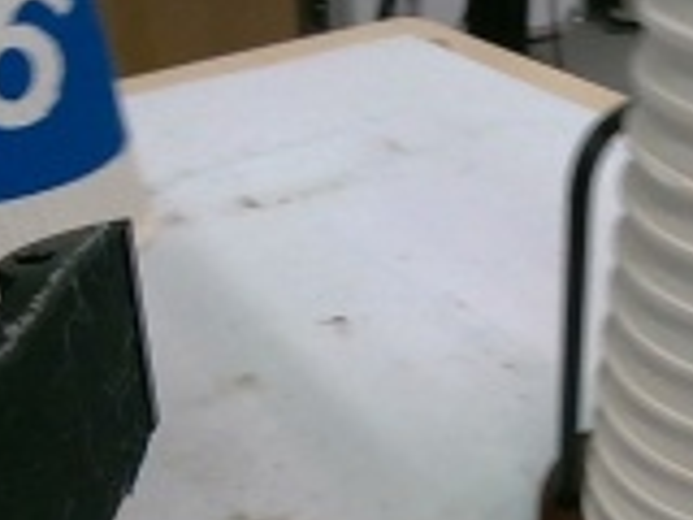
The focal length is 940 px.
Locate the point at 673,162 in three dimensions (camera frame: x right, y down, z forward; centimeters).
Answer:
(6.9, -2.0, 19.4)

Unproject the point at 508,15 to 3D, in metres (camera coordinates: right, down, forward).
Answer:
(0.269, -0.400, 1.557)

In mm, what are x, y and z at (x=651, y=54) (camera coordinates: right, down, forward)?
(65, -43, 197)

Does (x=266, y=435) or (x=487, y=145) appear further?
(x=487, y=145)

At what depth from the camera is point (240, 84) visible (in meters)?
0.635

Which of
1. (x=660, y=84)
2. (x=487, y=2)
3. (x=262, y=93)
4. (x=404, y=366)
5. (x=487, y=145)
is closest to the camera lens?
(x=660, y=84)

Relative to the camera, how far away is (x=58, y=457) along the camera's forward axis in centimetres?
8.3

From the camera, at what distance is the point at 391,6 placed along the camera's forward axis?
4.711 ft

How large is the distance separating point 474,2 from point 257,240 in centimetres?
121.1

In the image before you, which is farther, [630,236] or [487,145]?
[487,145]

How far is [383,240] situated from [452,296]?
5.9cm

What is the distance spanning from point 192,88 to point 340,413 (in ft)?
1.153

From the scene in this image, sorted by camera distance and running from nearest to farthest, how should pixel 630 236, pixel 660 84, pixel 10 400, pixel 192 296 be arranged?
pixel 10 400
pixel 660 84
pixel 630 236
pixel 192 296

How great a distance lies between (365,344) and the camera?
0.373 m

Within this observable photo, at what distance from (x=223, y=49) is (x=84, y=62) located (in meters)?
1.873

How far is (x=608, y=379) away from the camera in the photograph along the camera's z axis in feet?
0.783

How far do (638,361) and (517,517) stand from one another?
0.087 metres

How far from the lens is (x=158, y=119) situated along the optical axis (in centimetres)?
58.5

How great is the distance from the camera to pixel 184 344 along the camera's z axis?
0.381m

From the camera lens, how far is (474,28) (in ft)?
5.205

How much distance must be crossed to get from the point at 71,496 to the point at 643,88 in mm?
155

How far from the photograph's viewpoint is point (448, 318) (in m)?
0.386

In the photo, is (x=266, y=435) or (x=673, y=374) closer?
(x=673, y=374)
